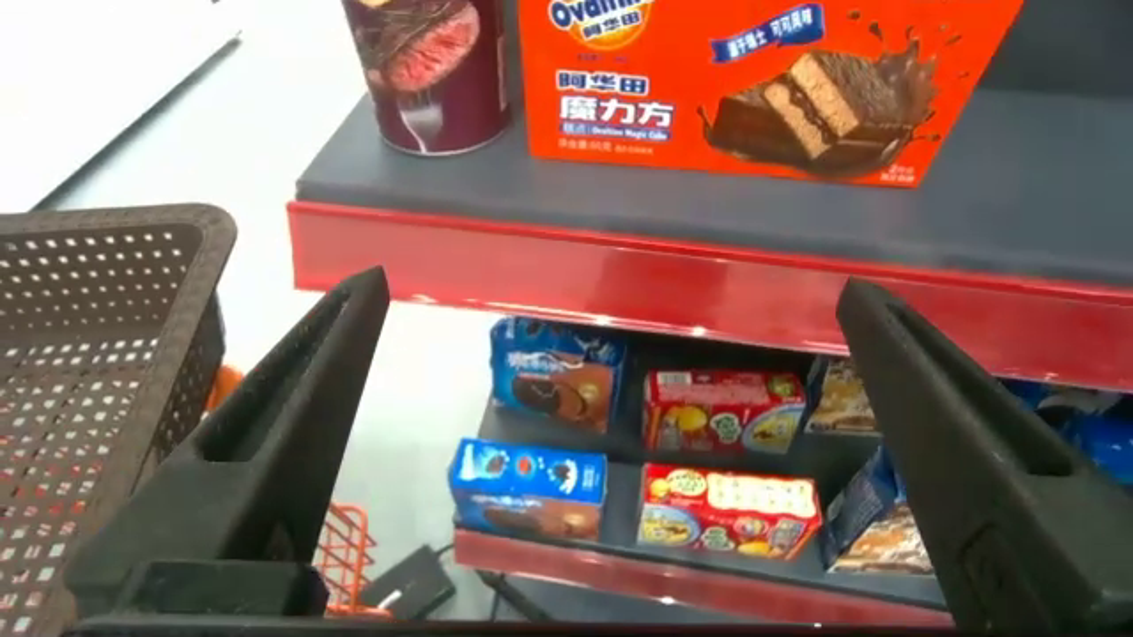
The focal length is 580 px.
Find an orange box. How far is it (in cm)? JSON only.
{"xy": [762, 80], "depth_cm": 22.3}
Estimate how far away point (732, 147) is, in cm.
24.7
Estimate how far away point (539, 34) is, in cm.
22.5
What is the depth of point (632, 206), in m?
0.24
